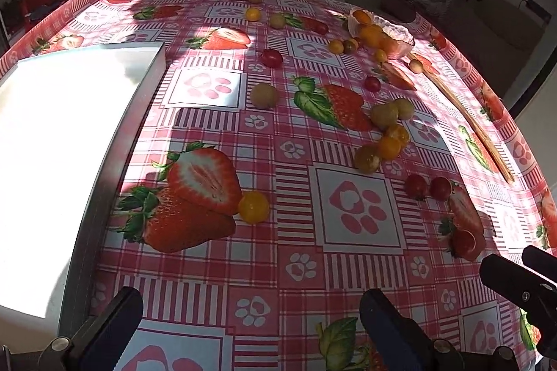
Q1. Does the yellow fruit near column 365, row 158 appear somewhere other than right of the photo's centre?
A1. no

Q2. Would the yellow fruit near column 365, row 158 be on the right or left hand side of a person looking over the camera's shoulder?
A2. right

